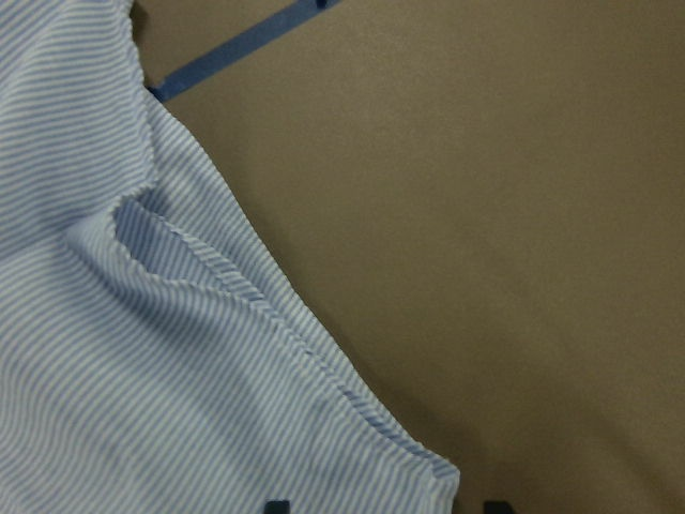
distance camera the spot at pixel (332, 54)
It's roughly 18.8 cm from the lens.
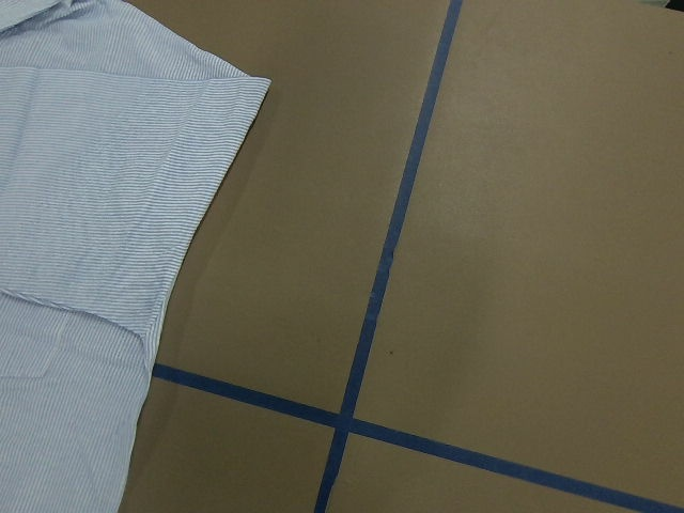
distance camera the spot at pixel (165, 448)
It's roughly 35.1 cm from the lens.
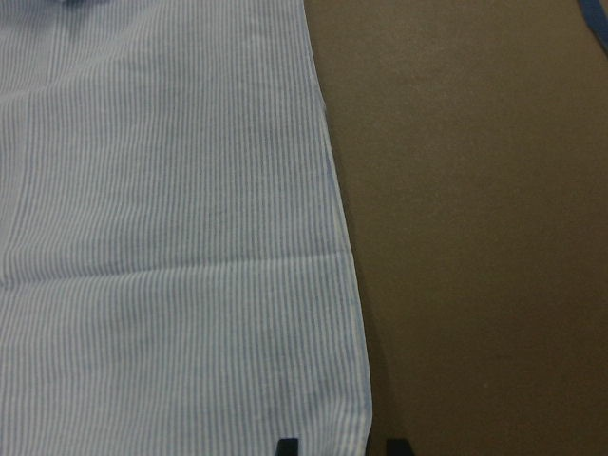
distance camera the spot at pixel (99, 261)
It's roughly 19.9 cm from the lens.
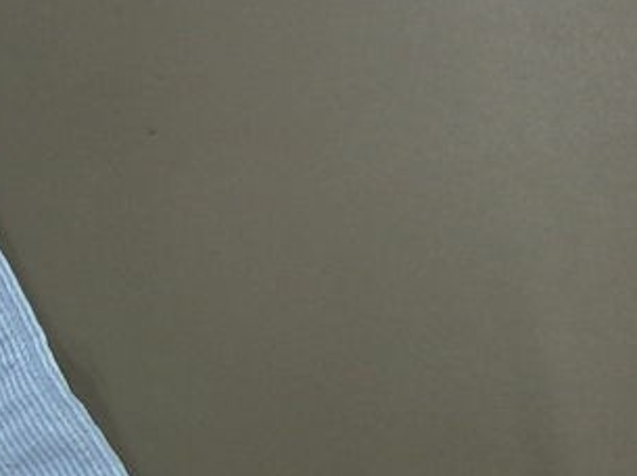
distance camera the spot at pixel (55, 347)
It's roughly 31.9 cm from the lens.
